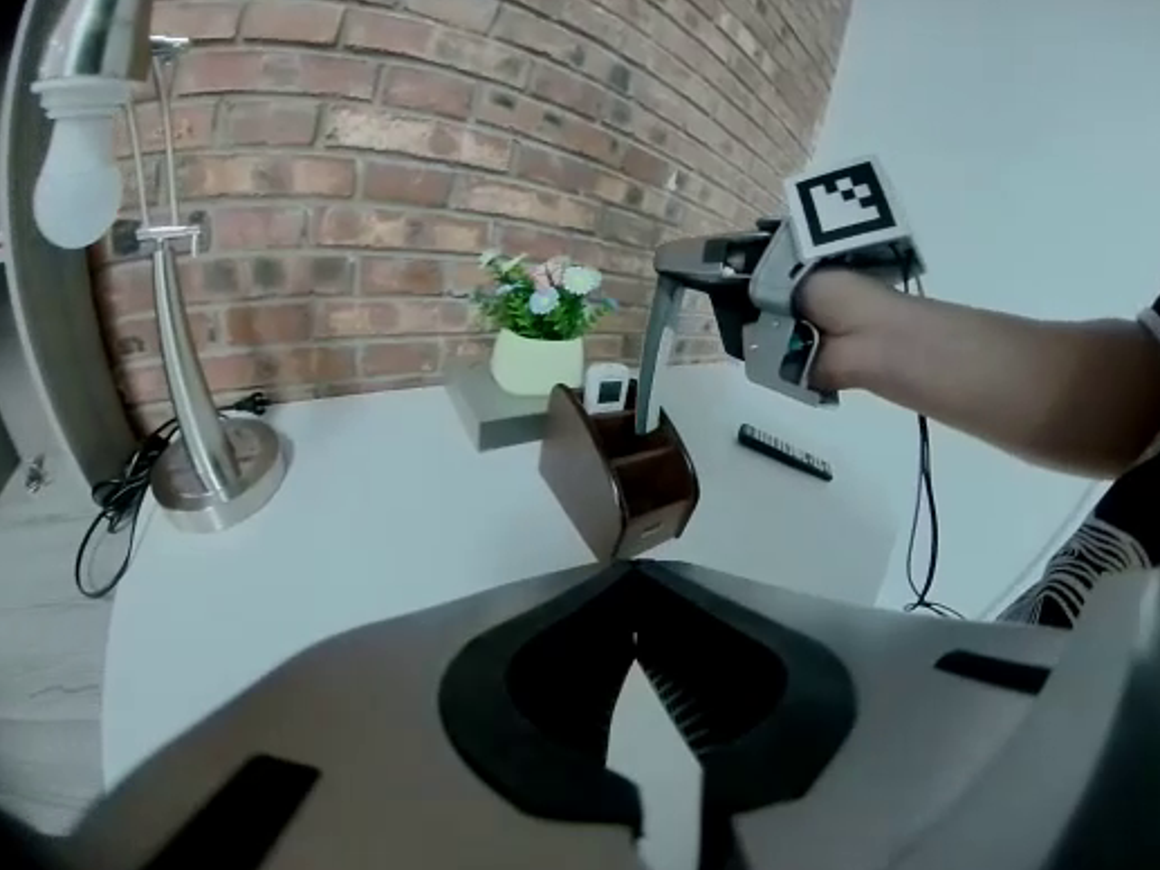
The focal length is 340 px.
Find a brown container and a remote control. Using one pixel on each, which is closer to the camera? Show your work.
Brown container: pixel (640, 514), depth ≈ 29.1 cm
Remote control: pixel (755, 440), depth ≈ 57.0 cm
Comparison: 29.1 < 57.0
Closer to the camera: brown container
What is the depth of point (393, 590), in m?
0.218
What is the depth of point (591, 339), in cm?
65.5
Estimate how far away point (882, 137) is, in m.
0.660
